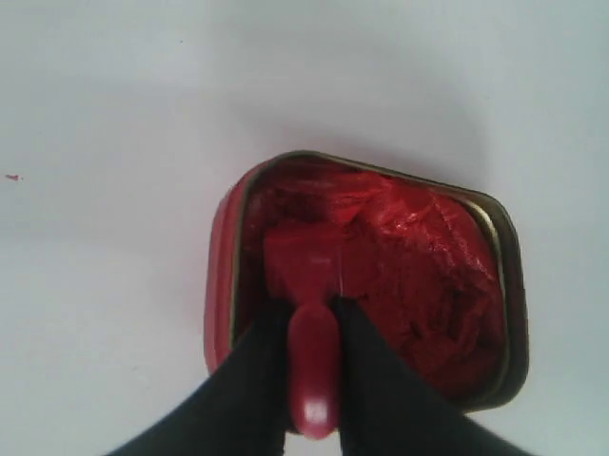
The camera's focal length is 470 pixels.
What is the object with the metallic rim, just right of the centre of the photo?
An open tin
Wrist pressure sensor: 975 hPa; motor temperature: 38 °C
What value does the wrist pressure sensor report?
975 hPa
the depth at the point at (x=217, y=145)? Measure in cm.
I'd say 19.4 cm.
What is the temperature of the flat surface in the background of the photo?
The photo cannot show that.
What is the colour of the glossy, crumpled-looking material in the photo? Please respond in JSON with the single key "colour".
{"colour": "red"}
